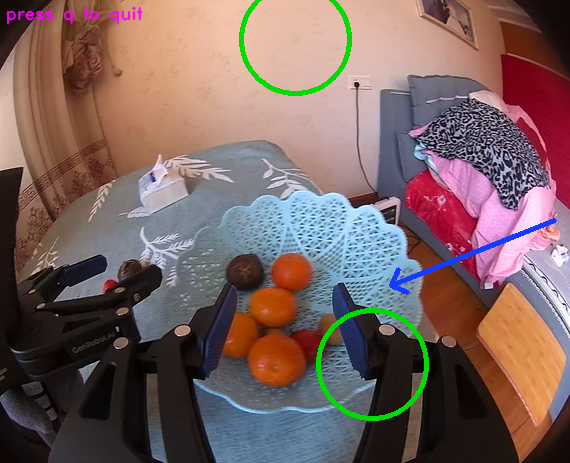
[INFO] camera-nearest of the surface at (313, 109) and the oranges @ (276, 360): the oranges @ (276, 360)
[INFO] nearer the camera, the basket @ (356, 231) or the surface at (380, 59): the basket @ (356, 231)
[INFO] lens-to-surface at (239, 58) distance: 0.85 m
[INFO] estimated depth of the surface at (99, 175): 0.85 m
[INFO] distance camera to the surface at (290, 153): 1.25 m
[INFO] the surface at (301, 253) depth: 0.25 m
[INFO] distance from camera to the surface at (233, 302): 0.11 m
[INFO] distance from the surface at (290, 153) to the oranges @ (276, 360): 1.26 m
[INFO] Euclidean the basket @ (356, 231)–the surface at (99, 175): 1.29 m
